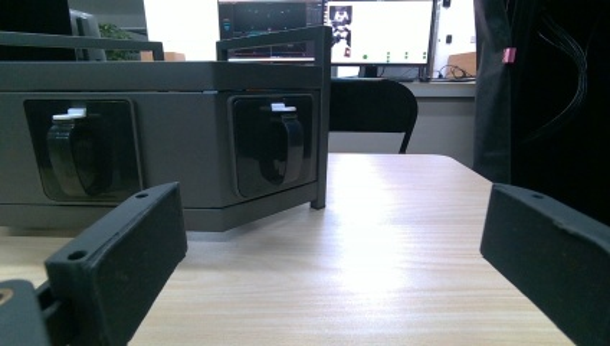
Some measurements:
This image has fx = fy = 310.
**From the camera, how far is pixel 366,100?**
0.97 m

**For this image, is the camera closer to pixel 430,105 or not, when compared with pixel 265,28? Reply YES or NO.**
YES

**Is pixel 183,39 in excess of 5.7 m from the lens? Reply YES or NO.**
NO

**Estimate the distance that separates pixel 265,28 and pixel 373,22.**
0.61 m

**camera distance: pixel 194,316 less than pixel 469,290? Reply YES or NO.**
YES

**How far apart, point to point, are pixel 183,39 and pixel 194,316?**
4.43 m

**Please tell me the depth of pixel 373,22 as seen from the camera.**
1.73 m

